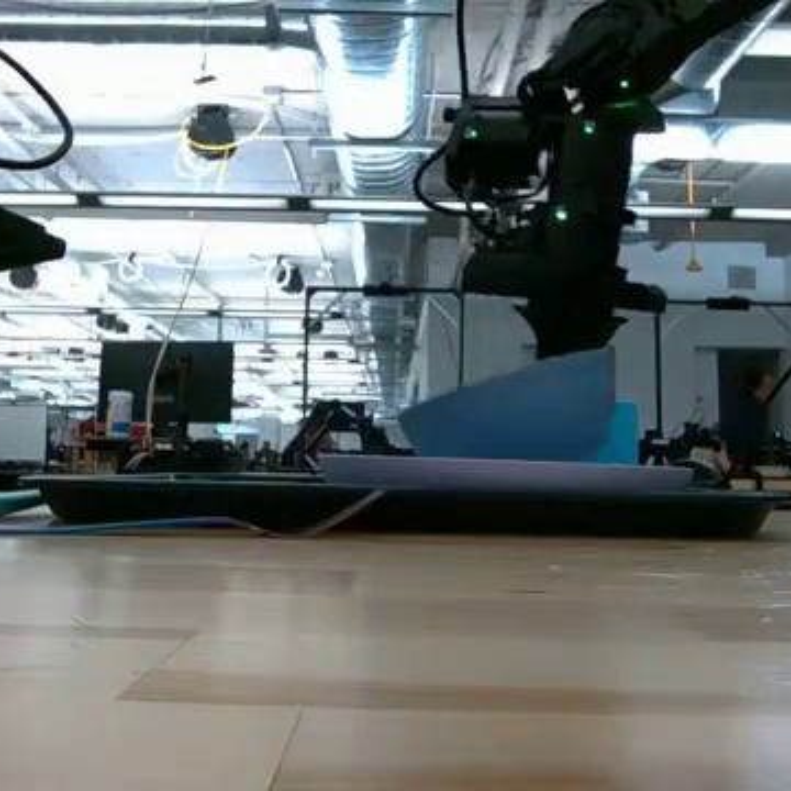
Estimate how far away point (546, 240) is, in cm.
51.9
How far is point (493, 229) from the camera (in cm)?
54.4
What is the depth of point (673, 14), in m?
0.484
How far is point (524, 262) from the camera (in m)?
0.456
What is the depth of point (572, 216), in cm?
50.3
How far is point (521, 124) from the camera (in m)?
0.514
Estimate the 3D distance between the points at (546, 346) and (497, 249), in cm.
8.1
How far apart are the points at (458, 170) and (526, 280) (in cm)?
13.6
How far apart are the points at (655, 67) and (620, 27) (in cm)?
4.4
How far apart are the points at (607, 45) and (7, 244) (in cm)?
39.8
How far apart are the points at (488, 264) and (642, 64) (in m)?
0.181
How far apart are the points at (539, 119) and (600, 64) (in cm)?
5.3
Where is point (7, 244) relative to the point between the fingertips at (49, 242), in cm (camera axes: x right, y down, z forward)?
-1.2, 0.6, -2.1
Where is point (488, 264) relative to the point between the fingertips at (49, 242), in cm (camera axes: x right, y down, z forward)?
25.3, -0.2, 7.8
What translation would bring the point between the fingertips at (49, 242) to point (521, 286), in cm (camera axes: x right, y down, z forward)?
27.2, 1.5, 5.9
